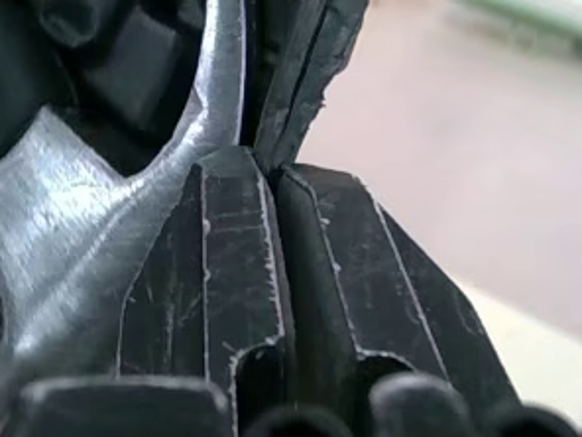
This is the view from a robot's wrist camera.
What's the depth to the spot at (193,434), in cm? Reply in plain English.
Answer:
About 6.2 cm.
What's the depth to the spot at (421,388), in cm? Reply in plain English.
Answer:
About 6.8 cm.
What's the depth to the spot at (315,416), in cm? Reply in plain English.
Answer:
About 6.9 cm.
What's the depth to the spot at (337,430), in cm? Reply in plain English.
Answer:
About 6.9 cm.
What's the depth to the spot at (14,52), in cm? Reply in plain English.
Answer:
About 12.9 cm.
